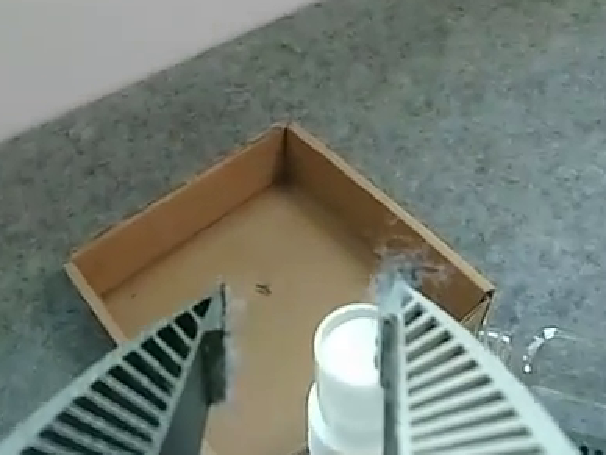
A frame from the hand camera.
Comparing how far the spot at (336, 13) and the spot at (72, 147) are from the camera, the nearer is the spot at (72, 147).
The spot at (594, 313) lies at roughly 0.373 m from the camera.
A straight line from the spot at (72, 147) to the spot at (594, 313) would be 0.320 m long.
Measured from the camera, the spot at (349, 99) is 0.469 m away.
The front-to-back separation from the spot at (108, 299) back to the spot at (261, 75) is 0.102 m.
The estimated distance from the spot at (349, 99) to the spot at (261, 75) is 0.064 m.
